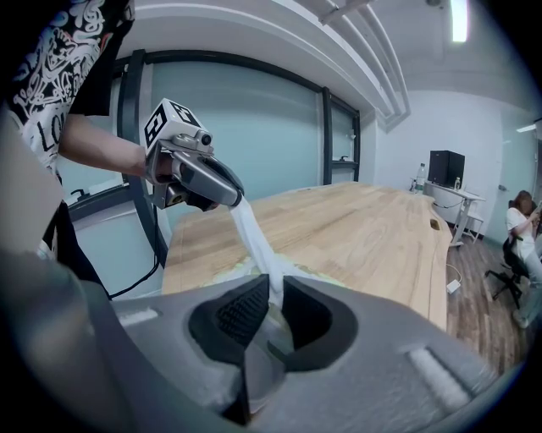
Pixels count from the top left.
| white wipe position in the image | (255,238) |
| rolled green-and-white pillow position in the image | Not in view |
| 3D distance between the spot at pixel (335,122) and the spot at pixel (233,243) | 190.8 centimeters |
